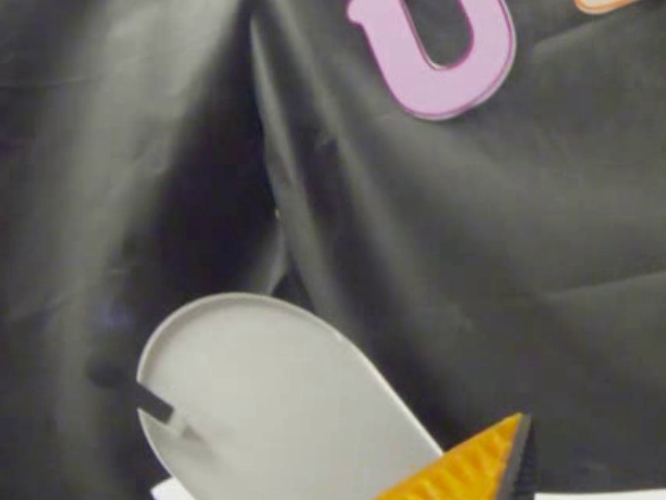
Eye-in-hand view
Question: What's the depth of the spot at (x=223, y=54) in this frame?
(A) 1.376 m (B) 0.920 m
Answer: (B) 0.920 m

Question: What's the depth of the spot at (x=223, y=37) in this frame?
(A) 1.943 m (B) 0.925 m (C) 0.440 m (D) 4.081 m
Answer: (B) 0.925 m

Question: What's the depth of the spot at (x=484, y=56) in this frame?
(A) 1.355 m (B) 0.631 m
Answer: (B) 0.631 m

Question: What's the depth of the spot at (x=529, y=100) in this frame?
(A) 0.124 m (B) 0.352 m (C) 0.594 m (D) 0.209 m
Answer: (C) 0.594 m

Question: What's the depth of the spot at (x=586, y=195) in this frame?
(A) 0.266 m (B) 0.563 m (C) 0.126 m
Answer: (B) 0.563 m

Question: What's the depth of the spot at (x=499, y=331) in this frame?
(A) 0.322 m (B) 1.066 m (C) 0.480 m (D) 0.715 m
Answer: (D) 0.715 m

